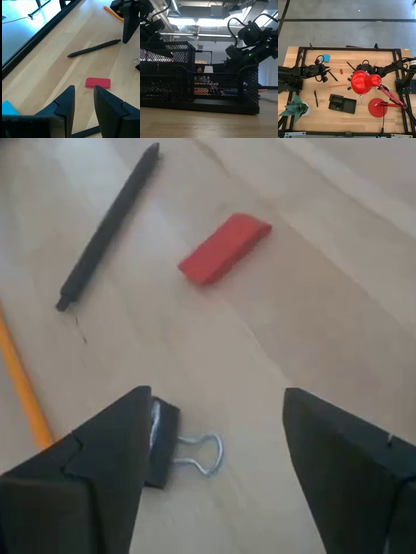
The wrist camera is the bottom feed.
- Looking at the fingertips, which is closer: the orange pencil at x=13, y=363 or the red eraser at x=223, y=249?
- The red eraser
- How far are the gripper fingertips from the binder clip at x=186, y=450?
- 4.6 centimetres
